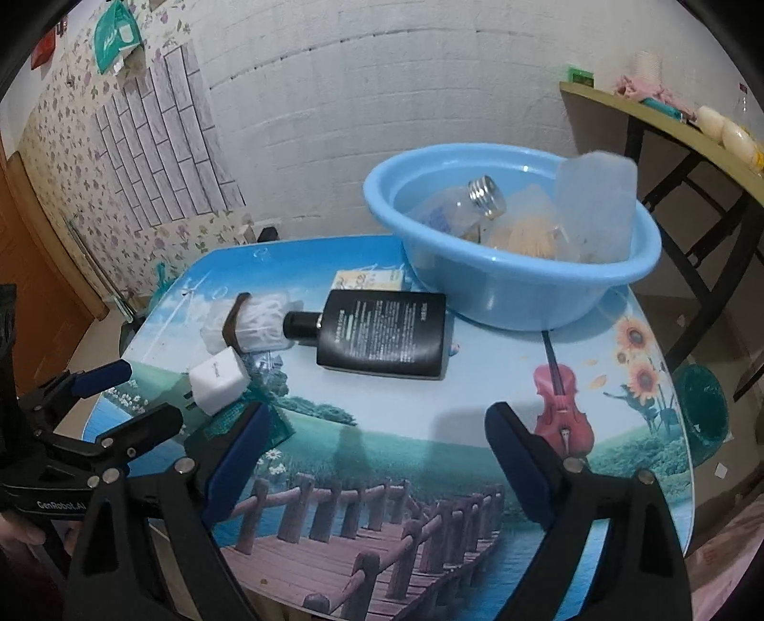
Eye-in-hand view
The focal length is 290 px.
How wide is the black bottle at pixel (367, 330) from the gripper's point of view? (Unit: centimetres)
around 6.0 cm

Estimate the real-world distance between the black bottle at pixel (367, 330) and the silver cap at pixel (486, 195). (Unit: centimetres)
around 12.5 cm

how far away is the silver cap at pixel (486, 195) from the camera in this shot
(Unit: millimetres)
around 175 mm

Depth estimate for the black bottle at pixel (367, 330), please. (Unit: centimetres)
around 20.2 cm

